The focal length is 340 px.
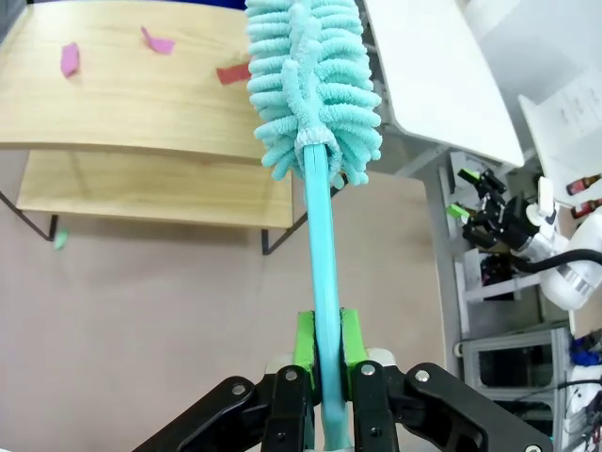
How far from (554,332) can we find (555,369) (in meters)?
0.173

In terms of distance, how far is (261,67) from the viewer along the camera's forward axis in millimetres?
135

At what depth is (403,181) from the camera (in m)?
0.793

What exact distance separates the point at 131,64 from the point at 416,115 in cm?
80.6

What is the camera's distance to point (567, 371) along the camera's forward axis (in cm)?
111.5

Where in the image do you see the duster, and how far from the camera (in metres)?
(315, 85), 0.129 metres

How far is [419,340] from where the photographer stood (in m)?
0.685

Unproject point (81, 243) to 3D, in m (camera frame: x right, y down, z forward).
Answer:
(-0.384, 0.020, 0.502)

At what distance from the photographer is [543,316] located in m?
2.260

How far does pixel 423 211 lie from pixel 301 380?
758 mm

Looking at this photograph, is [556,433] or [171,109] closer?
[171,109]

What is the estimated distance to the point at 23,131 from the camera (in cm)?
21.3

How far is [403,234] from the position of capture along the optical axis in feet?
2.452

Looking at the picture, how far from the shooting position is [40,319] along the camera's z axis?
0.438 m

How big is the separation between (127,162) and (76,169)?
7.5 cm

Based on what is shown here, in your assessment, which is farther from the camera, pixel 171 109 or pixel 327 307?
pixel 171 109

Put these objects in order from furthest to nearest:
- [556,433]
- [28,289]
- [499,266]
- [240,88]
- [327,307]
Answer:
1. [499,266]
2. [556,433]
3. [28,289]
4. [240,88]
5. [327,307]

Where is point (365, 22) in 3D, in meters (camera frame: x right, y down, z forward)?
(0.211, -0.719, 1.008)
